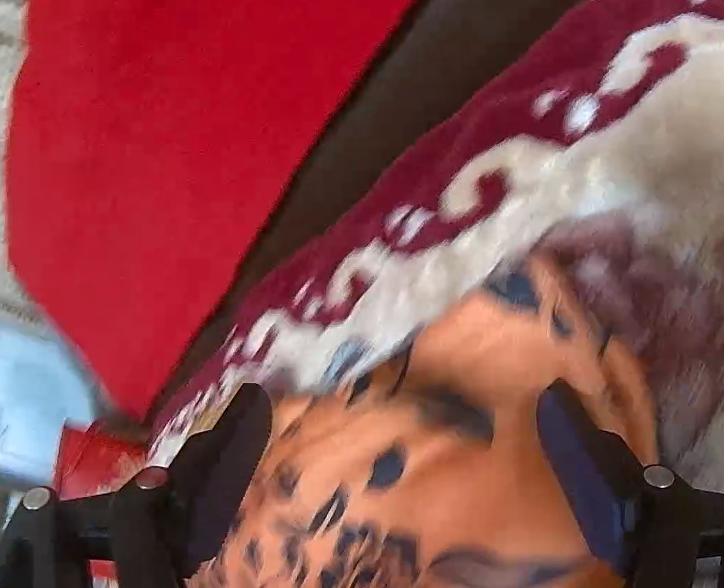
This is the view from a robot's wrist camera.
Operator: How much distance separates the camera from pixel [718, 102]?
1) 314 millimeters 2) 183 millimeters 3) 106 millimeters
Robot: 3)
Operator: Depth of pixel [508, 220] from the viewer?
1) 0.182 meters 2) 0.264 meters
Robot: 1)
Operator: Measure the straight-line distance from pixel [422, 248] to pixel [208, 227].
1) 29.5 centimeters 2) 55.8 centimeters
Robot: 1)
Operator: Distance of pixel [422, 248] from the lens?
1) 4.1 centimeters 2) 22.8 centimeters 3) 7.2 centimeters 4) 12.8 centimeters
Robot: 2)
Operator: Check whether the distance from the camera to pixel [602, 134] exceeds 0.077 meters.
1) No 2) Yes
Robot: 2)
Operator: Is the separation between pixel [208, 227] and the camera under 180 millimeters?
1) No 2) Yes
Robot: 1)
